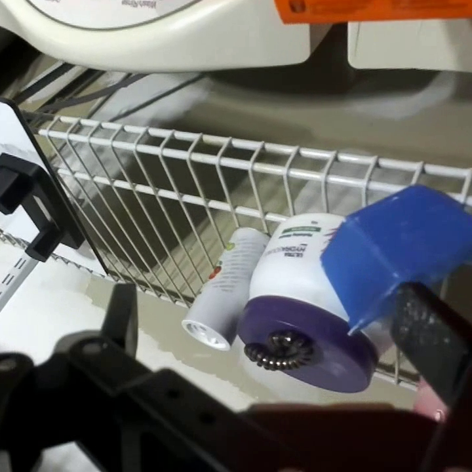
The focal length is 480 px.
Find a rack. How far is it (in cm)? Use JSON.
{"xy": [175, 153], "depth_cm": 35.9}
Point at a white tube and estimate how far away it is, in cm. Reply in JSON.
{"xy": [225, 288], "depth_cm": 35.5}
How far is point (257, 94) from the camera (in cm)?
90.9
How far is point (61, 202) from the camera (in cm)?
50.7
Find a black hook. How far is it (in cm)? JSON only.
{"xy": [8, 186], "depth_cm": 47.1}
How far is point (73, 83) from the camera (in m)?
0.96
